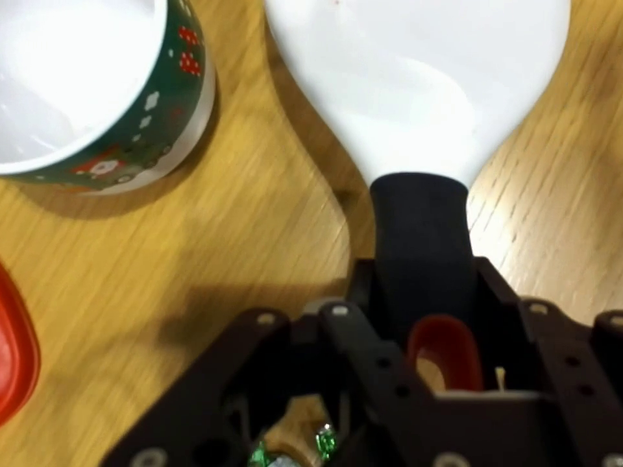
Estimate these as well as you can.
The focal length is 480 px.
> Tell me how far into the scene the surface at (594, 135) sits, measured from the camera. Report lengths in millimeters. Just the number.
245
> Estimate depth: the surface at (234, 274). Report lengths in millimeters. Just the number.
259
> Is the surface at (528, 402) at a shallower depth than the surface at (331, 276)?
Yes.
> Quick one: depth of the surface at (104, 120)? Report lengths in millimeters. Just the number.
176
> Depth to the surface at (76, 72), please. Report lengths in millimeters. Just the number.
265
> Find out if the surface at (568, 352) is farther than 60 mm from the camera
Yes.
